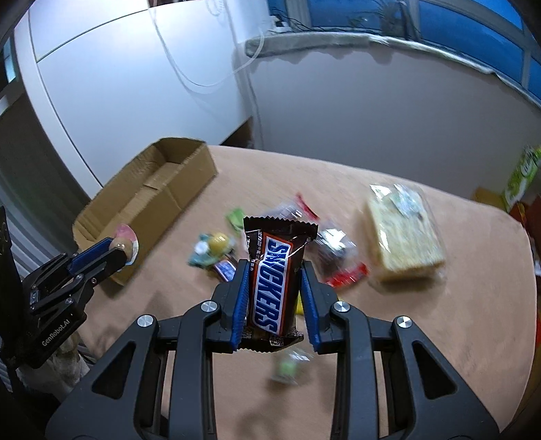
The surface at column 149, row 182 and the chocolate bar at column 270, row 281 are 383 millimeters apart.
In camera coordinates, the chocolate bar at column 270, row 281 has a depth of 109 millimeters.
The estimated distance from the surface at column 212, row 235 to the surface at column 384, row 338 is 220 millimeters.
